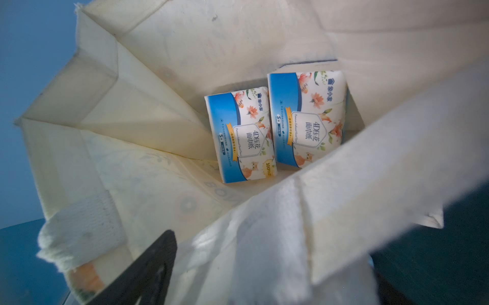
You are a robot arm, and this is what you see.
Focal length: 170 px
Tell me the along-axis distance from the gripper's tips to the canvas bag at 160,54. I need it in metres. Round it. Counting only the direction the gripper points, the canvas bag at 160,54 is ahead of the jaw tips by 0.16 metres.
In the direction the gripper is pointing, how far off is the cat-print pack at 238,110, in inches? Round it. Looking down the gripper's axis, the fingertips are behind the cat-print pack at 238,110 by 6 inches.
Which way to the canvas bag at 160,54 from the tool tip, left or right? Compared with the jaws, the canvas bag at 160,54 is off to the left.
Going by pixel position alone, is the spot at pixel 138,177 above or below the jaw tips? In the picture, the spot at pixel 138,177 is above the jaw tips.
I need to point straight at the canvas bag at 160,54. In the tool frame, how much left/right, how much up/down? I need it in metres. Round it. Aligning the claw with the canvas bag at 160,54 in the gripper frame takes 0.10 metres left and 0.09 metres up.
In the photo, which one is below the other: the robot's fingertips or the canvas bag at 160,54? In the photo, the robot's fingertips are below the canvas bag at 160,54.
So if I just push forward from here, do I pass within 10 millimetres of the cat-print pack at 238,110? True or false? False
